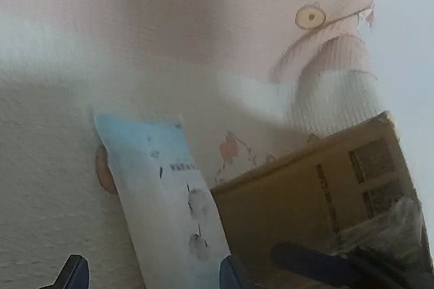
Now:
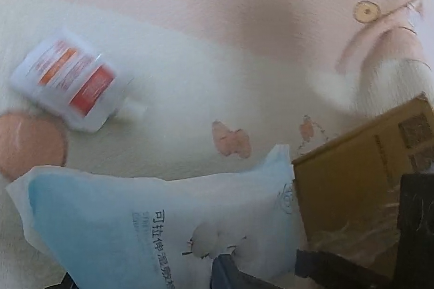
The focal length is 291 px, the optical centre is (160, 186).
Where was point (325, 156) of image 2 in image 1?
[250, 188]
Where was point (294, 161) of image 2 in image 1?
[212, 190]
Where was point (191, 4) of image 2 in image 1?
out of view
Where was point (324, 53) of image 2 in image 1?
[257, 62]
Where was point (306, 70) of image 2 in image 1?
[234, 79]
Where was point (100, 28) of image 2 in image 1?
out of view
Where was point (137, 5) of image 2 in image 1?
out of view
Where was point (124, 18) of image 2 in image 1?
out of view
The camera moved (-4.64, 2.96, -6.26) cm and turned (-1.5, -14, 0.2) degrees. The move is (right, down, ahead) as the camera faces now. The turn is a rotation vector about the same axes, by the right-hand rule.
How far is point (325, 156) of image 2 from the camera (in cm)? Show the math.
In image 1: (250, 188)
Lens distortion: too large to triangulate
Depth ≈ 29.5 cm
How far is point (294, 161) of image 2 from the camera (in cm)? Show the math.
In image 1: (212, 190)
Lens distortion: too large to triangulate
Depth ≈ 33.8 cm
